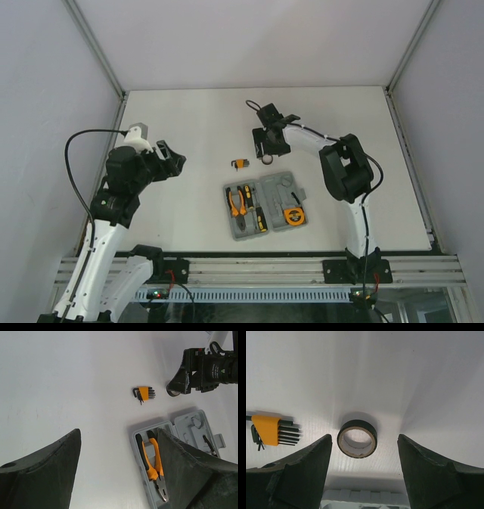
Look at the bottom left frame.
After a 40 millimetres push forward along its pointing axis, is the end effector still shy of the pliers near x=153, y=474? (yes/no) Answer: Yes
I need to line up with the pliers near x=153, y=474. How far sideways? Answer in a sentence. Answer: The TCP must translate sideways to align with the pliers near x=153, y=474, by 73 millimetres to the right.
